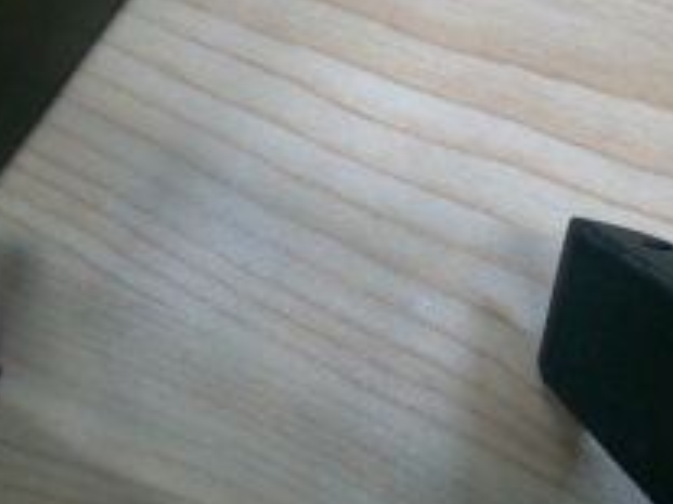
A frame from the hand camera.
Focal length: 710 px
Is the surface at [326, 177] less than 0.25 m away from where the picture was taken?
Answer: yes
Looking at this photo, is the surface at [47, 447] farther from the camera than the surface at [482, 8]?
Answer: no
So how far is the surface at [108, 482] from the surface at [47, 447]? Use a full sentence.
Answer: The vector from the surface at [108, 482] to the surface at [47, 447] has a length of 0.010 m.
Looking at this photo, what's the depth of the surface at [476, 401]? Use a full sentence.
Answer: The range from the camera to the surface at [476, 401] is 0.105 m.
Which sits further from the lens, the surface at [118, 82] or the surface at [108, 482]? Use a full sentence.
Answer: In terms of distance to the camera, between the surface at [108, 482] and the surface at [118, 82] the larger belongs to the surface at [118, 82].
